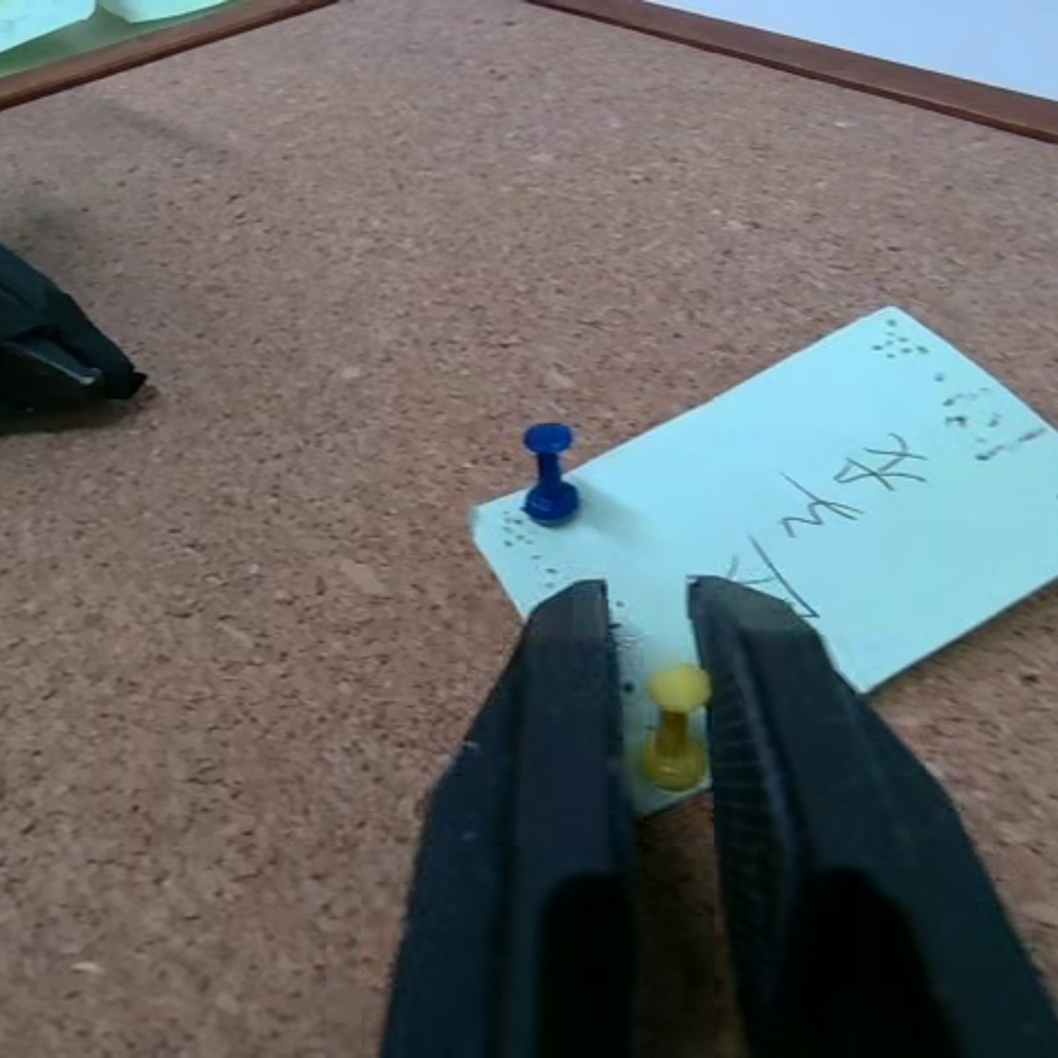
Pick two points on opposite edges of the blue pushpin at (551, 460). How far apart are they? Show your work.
Actual size ≈ 1.4 cm
Edges: (551, 424), (551, 525)
Size in pixels = 525 − 424 = 101 px
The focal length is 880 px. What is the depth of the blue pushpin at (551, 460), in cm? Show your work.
Depth = focal length × actual size / size in pixels = 880 × 1.4 / 101 = 12.2 cm
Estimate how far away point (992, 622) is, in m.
0.11
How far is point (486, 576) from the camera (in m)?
0.12
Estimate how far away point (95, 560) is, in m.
0.12
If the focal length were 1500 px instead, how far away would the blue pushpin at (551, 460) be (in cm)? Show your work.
Depth = focal length × actual size / size in pixels = 1500 × 1.4 / 101 = 20.8 cm
